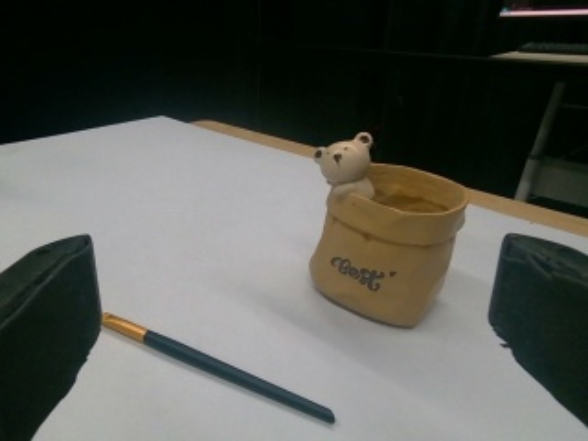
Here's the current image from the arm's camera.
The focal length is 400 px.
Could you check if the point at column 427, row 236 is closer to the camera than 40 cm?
yes

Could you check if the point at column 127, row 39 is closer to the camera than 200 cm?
yes

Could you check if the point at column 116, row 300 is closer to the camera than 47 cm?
yes

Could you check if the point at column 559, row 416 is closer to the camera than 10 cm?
no

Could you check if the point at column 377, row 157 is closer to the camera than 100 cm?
no

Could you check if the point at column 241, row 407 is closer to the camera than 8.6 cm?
no

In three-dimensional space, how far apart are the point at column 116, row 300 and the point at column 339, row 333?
About 14.1 cm apart.

